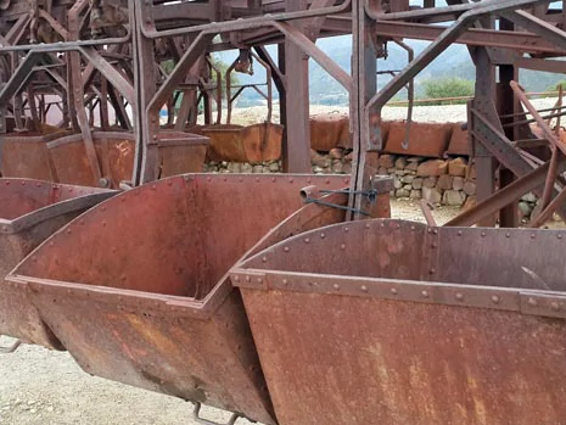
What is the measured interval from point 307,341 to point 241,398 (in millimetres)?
537

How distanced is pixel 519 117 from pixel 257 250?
14.7 ft

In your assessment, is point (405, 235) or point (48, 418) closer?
point (405, 235)

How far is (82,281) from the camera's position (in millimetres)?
3275

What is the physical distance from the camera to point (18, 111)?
376 inches

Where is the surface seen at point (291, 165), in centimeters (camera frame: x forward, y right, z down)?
(661, 7, -40)

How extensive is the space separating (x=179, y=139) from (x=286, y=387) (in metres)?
4.09

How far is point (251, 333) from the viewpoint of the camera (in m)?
2.54

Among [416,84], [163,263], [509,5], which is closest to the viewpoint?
[509,5]

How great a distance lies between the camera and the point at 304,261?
2592 mm

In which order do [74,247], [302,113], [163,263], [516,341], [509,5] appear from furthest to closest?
[302,113]
[163,263]
[74,247]
[509,5]
[516,341]

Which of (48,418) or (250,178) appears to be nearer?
(250,178)

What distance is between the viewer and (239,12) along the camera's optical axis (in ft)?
26.1

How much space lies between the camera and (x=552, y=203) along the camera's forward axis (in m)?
4.66

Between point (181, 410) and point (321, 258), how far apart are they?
2454 mm

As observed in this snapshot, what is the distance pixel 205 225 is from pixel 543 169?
6.83 feet

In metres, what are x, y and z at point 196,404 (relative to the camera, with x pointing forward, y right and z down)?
(2.98, -0.33, 0.72)

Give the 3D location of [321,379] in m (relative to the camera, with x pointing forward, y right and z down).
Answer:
(2.29, 0.11, 0.48)

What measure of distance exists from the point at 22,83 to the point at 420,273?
8.53 ft

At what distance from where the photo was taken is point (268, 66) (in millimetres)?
10906

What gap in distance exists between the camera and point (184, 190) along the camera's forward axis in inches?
152

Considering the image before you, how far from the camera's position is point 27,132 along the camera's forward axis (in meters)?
8.41

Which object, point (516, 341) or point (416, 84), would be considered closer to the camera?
point (516, 341)
